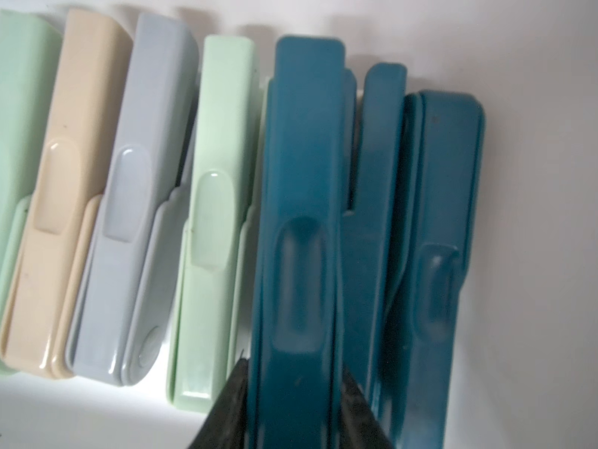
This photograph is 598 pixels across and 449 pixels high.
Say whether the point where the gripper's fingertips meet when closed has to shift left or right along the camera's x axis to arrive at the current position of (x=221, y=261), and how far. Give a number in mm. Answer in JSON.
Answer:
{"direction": "left", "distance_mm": 26}

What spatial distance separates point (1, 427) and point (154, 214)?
5.78 inches

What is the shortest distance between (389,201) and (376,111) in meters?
0.035

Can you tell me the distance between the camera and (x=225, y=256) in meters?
0.097

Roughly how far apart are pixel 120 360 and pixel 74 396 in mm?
65

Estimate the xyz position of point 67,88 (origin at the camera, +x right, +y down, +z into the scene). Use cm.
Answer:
(-9.2, -5.0, 9.5)

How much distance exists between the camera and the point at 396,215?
0.106 meters

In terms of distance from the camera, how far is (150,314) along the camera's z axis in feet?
0.335

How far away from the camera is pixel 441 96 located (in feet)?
0.337

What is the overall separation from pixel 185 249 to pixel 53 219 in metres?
0.054

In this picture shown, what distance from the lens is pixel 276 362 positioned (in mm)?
71

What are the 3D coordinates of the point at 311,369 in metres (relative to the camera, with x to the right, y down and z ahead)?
(0.003, 0.039, 0.072)

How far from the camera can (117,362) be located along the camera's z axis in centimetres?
9.7

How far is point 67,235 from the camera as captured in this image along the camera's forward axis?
0.313ft

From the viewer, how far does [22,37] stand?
0.095 meters

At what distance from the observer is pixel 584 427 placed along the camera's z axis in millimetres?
124

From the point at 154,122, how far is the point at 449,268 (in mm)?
126

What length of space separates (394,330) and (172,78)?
0.418ft

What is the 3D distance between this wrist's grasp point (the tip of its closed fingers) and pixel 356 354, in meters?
0.028

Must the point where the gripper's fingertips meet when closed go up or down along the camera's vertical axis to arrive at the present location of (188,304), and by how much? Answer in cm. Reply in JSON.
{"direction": "up", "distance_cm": 2.2}

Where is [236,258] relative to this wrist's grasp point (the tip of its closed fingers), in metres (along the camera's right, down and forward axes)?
(-0.021, -0.038, 0.004)

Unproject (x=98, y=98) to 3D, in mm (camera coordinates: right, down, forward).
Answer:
(-80, -46, 96)
